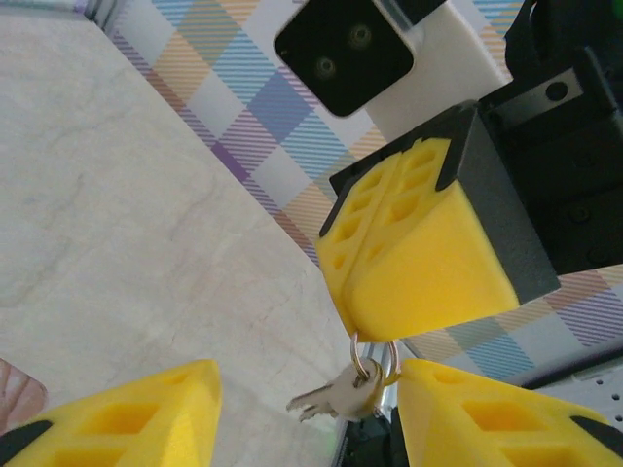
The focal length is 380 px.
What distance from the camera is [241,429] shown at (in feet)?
1.346

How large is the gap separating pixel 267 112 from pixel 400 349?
50.0 cm

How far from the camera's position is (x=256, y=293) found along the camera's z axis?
54.0 cm

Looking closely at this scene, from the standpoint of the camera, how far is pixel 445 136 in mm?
111

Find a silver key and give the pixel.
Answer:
(342, 394)

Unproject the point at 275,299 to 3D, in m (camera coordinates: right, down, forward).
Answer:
(-0.044, 0.094, 0.561)

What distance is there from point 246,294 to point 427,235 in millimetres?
463

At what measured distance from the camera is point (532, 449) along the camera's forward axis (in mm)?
57

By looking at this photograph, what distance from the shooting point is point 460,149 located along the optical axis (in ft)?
0.318

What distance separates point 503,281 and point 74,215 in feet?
1.453

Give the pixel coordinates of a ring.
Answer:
[375, 358]

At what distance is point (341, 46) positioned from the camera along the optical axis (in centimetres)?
13.8

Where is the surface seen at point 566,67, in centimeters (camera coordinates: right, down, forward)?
(8.0, -5.1, 11.6)

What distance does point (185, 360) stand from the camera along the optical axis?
0.410m

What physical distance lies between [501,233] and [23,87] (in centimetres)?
56.5

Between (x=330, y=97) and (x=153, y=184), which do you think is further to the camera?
(x=153, y=184)

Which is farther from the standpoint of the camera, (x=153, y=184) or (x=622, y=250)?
(x=153, y=184)

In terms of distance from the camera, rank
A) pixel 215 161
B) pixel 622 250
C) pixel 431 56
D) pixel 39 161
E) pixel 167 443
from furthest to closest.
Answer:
pixel 215 161 → pixel 39 161 → pixel 431 56 → pixel 622 250 → pixel 167 443

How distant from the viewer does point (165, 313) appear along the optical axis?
42.5 cm
